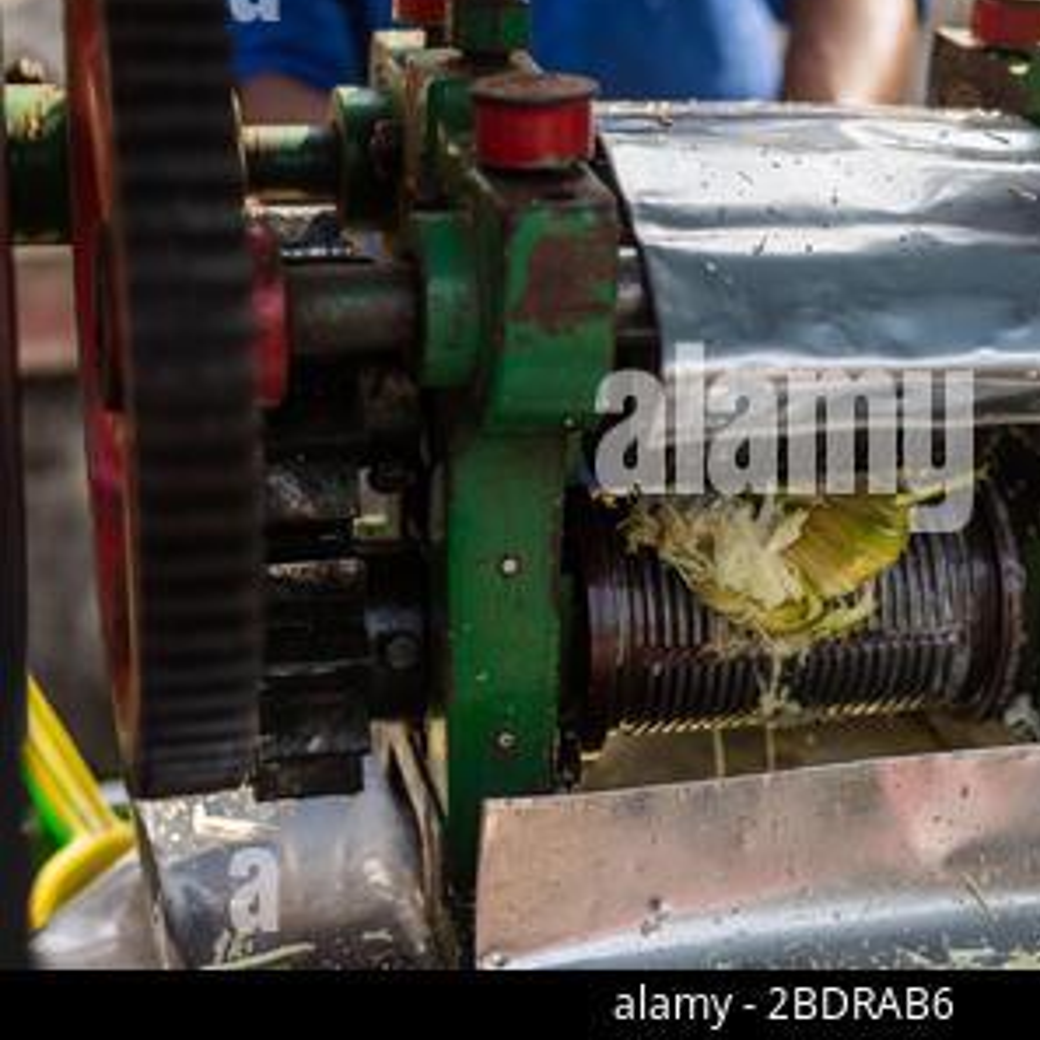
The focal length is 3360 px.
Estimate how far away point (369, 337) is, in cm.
152.2
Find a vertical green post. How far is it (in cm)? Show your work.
Location: (502, 625)
Edges: (467, 880), (512, 435)
Size in the image = √((512 − 467)² + (880 − 435)²) = 447 px
Actual size ≈ 21.6 cm
Distance from the camera = focal length × actual size ÷ size in the image = 3360 × 21.6 ÷ 447 = 162.4 cm
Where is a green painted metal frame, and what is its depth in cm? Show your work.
Location: (498, 428)
Edges: (449, 50), (470, 877)
Size in the image = √((470 − 449)² + (877 − 50)²) = 827 px
Actual size ≈ 39.2 cm
Distance from the camera = focal length × actual size ÷ size in the image = 3360 × 39.2 ÷ 827 = 159.3 cm
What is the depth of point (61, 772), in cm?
210.0
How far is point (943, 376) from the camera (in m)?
1.549
